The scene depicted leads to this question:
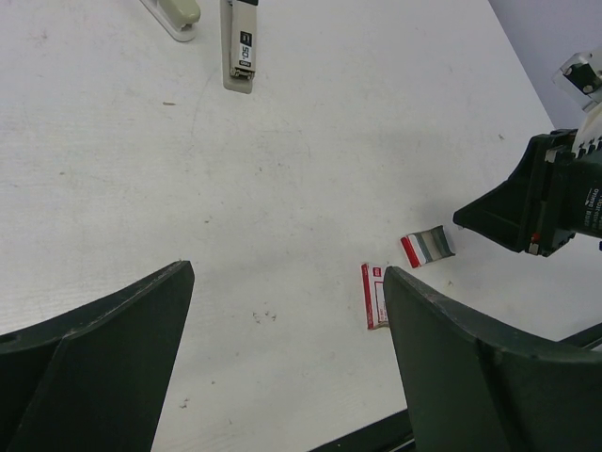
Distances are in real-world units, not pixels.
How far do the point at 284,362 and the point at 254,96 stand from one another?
0.945ft

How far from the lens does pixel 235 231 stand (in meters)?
0.35

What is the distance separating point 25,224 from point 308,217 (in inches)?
9.75

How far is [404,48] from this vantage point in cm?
58.4

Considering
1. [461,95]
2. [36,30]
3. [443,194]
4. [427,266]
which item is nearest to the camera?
[36,30]

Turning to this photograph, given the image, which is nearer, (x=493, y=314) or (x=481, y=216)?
(x=481, y=216)

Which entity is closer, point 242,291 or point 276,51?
point 242,291

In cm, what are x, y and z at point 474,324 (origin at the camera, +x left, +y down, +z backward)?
(-4.1, 2.2, -8.6)

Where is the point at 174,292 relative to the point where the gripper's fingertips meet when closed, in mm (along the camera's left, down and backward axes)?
(39, 5, 19)

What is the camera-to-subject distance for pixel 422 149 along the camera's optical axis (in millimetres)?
511

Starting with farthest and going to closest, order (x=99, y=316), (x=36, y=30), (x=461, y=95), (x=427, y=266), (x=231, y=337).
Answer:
(x=461, y=95) > (x=427, y=266) > (x=36, y=30) > (x=231, y=337) > (x=99, y=316)

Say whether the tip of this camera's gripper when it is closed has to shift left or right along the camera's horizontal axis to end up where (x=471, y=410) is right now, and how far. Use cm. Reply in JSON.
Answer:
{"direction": "right", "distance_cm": 3.9}

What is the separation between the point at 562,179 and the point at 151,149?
34.6 centimetres

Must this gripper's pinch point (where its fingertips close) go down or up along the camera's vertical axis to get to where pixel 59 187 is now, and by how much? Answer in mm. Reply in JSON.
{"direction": "up", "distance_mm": 52}

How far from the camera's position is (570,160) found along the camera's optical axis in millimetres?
267

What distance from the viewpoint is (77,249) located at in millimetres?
291

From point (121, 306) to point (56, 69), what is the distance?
34.4 centimetres

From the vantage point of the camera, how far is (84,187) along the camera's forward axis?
0.31m

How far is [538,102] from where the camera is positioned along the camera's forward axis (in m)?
0.71

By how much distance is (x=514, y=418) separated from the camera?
60mm

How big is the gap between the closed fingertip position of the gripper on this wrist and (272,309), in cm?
19.8

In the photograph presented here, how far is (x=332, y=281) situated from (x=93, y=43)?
335 mm

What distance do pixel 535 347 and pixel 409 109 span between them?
20.24 inches

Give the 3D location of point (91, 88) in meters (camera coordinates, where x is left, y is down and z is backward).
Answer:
(0.195, -0.133, -0.345)

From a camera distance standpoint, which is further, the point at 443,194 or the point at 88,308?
the point at 443,194

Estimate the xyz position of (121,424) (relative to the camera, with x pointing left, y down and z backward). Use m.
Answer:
(0.046, 0.050, -0.094)

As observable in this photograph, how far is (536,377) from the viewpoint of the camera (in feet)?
0.17
